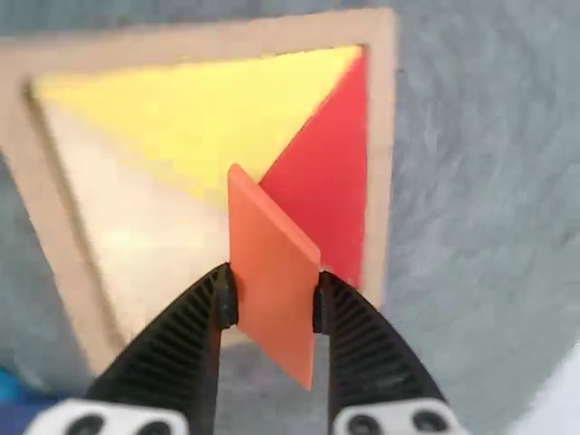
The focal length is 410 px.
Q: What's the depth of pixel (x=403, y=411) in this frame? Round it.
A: 0.08 metres
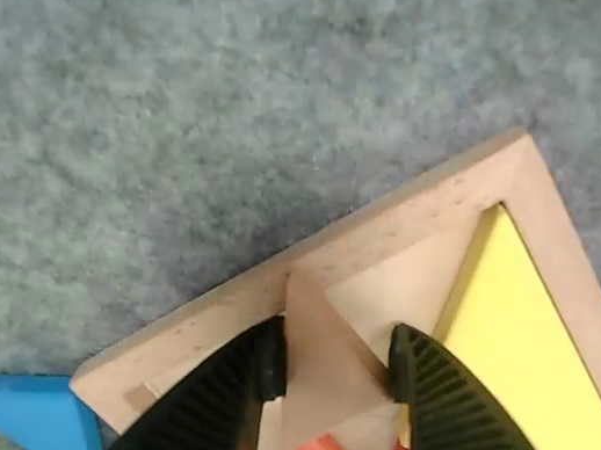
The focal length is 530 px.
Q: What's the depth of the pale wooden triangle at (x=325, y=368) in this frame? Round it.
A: 0.12 metres
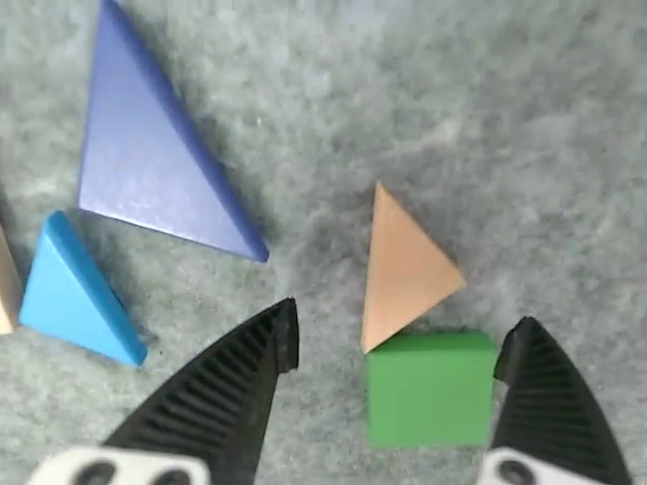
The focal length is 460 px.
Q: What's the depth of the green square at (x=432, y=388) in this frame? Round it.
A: 0.13 metres
